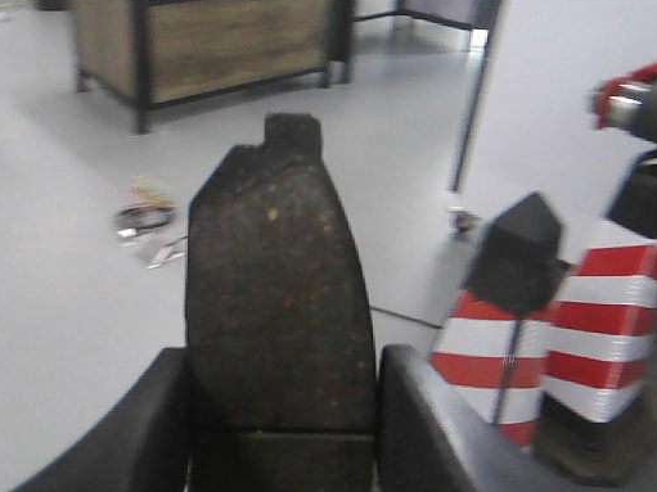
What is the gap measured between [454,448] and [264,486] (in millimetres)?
48

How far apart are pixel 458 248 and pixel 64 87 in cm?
215.7

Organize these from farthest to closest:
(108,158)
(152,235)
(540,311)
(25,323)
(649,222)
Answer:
(108,158)
(152,235)
(25,323)
(649,222)
(540,311)

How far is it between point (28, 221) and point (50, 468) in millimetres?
2210

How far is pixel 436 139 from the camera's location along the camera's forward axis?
9.284 ft

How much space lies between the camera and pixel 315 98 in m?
3.204

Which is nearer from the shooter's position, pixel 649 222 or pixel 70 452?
pixel 70 452

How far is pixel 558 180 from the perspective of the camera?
1.806 metres

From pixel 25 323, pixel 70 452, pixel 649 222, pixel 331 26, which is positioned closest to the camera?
pixel 70 452

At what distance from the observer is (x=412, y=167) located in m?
2.594

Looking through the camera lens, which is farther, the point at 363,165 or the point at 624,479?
the point at 363,165

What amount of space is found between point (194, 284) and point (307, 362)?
0.026 m

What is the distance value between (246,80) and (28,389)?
1904mm

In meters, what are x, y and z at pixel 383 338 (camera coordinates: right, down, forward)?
(0.147, 0.248, 1.716)

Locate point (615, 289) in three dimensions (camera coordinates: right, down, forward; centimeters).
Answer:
(54.8, 8.3, 126.5)

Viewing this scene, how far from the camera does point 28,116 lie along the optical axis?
2774 millimetres

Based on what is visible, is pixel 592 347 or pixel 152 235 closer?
pixel 592 347

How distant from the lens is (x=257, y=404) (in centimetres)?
11.6

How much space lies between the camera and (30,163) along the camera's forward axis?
2.401m

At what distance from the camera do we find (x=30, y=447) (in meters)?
1.324

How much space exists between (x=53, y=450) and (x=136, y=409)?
1.413 m

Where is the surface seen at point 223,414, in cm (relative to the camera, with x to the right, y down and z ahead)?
(-1.9, 3.1, 11.6)

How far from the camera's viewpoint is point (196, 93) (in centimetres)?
280.8
